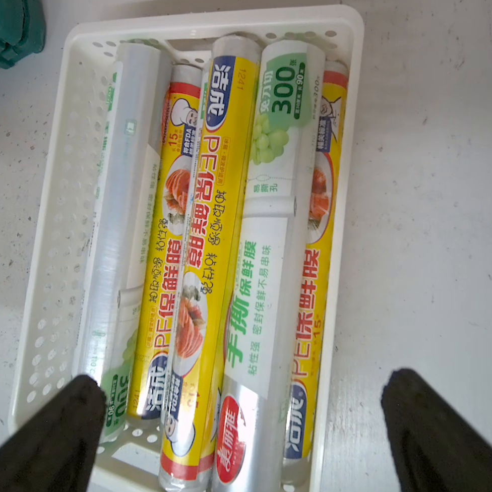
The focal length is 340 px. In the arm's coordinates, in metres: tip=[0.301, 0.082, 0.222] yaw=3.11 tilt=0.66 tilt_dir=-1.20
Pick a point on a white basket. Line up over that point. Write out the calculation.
White basket: pixel (328, 26)
Where the gripper would land: (295, 312)
Offset right in the picture ≈ 0.027 m
Offset up in the picture ≈ 0.185 m
Picture right, in the arm's axes = (cos(yaw), sin(yaw)) = (cos(3.11), sin(3.11)) = (-1.000, 0.032)
Picture up, in the arm's axes = (-sin(yaw), cos(yaw)) = (-0.032, -1.000)
Move = offset right × picture right + offset up × picture up = 0.027 × (-1.000, 0.032) + 0.185 × (-0.032, -1.000) = (-0.033, -0.184) m
Target = tip + move = (0.301, 0.082) + (-0.033, -0.184) = (0.268, -0.102) m
Distance to move = √((-0.033)² + (-0.184)²) = 0.187 m
Lined up before the move (within 0.02 m)? 0.187 ≥ 0.02, so no
